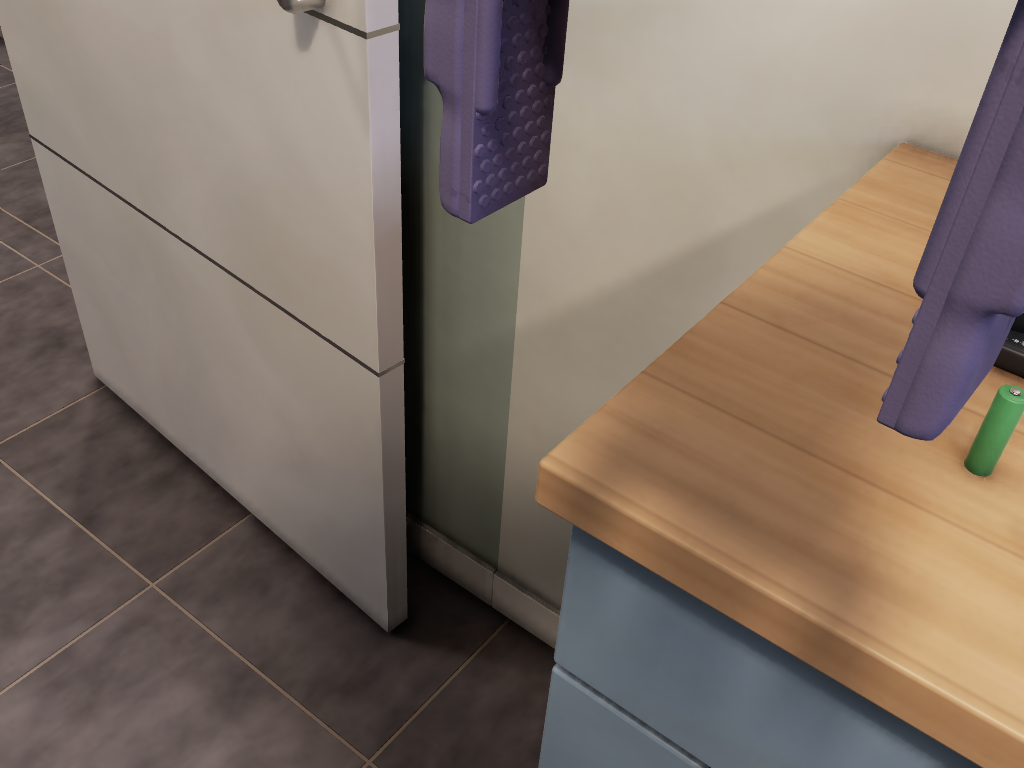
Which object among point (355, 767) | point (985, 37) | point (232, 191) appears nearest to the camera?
point (985, 37)

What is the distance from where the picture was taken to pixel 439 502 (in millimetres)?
1494

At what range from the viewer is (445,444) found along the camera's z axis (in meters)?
1.410

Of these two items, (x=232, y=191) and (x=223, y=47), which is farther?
(x=232, y=191)

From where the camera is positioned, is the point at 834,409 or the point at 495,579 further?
the point at 495,579

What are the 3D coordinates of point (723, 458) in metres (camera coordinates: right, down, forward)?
(0.106, 0.037, 0.492)

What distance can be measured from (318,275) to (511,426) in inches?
12.82

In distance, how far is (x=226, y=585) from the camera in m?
1.529

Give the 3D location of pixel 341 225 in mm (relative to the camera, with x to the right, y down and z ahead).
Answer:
(-186, -173, 1070)

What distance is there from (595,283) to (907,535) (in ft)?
2.156

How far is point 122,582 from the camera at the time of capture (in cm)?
152.2

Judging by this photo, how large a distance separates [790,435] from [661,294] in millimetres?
538

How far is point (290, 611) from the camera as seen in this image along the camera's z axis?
149.8 centimetres

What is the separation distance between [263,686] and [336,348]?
0.531 m

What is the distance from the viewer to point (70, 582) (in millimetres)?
1516

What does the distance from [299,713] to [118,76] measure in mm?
888

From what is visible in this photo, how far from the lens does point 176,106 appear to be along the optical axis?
1.205m

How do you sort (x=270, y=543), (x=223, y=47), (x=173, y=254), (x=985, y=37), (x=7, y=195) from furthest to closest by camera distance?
(x=7, y=195) → (x=270, y=543) → (x=173, y=254) → (x=223, y=47) → (x=985, y=37)

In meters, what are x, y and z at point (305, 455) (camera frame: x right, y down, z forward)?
(-0.293, 0.101, 1.392)

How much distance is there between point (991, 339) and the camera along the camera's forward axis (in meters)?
0.160

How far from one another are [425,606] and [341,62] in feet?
2.857

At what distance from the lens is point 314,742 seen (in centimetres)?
133.3

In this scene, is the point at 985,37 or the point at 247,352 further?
the point at 247,352
